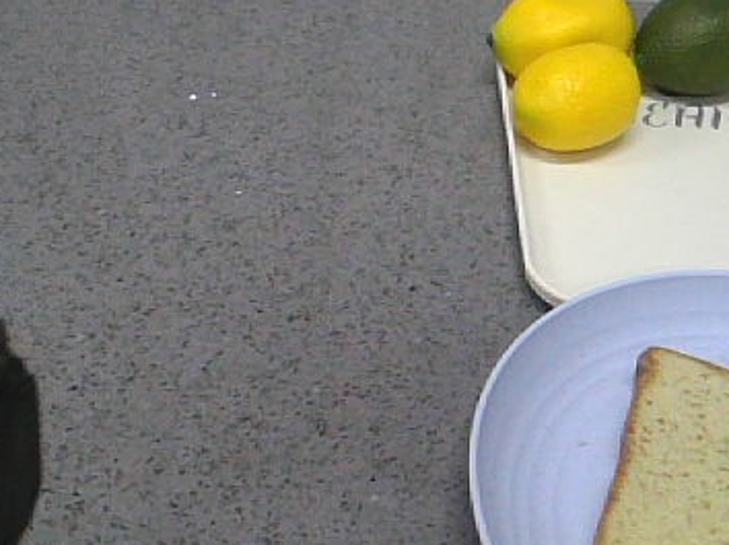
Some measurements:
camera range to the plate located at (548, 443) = 37.4 centimeters.
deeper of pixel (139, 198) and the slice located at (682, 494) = Pixel (139, 198).
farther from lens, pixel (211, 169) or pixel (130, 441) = Pixel (211, 169).
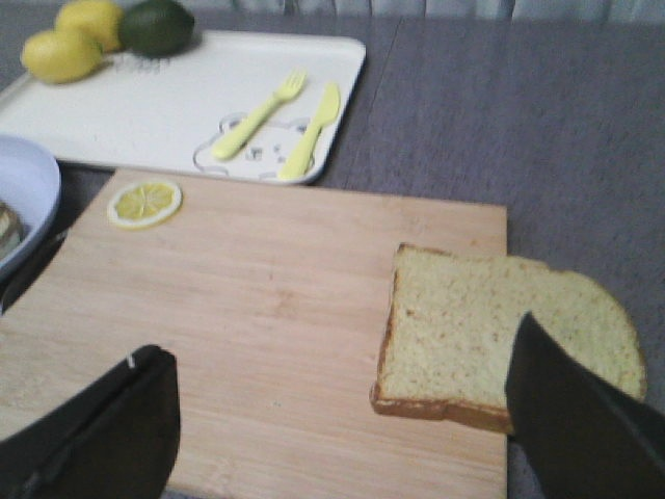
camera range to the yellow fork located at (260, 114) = 49.5 centimeters.
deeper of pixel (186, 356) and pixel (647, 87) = Pixel (647, 87).
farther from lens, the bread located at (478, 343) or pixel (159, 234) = Pixel (159, 234).
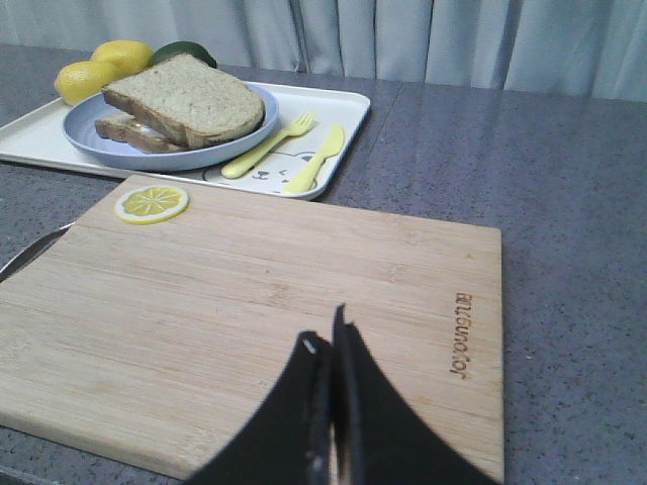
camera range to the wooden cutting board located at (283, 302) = 32.2 centimeters.
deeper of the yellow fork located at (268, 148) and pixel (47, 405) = The yellow fork located at (268, 148).
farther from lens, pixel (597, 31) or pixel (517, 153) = Pixel (597, 31).
